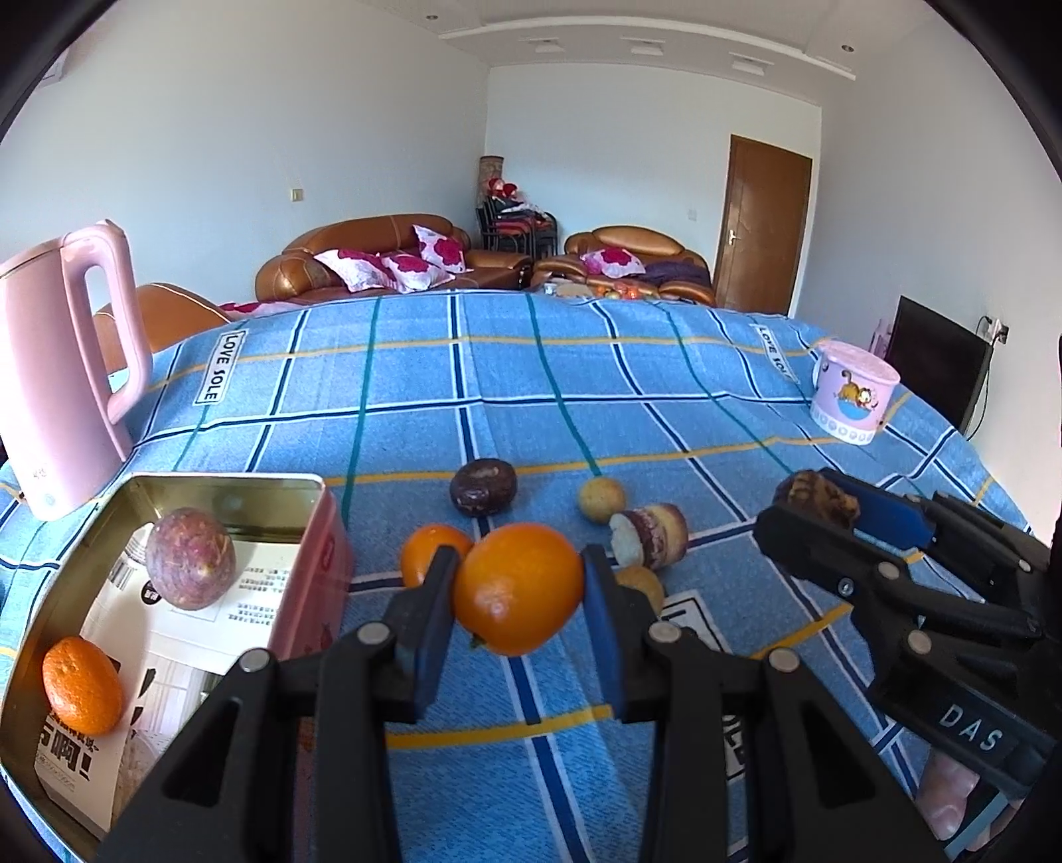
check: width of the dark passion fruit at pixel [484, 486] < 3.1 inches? Yes.
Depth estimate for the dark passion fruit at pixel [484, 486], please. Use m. Estimated at 0.213 meters.
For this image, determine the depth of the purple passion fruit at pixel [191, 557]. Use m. It's about 0.128 meters away.
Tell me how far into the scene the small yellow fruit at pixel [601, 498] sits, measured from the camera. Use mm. Looks like 214 millimeters.
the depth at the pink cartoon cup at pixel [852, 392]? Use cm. That's 29.9 centimeters.
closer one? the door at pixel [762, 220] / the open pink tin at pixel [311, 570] The open pink tin is closer to the camera.
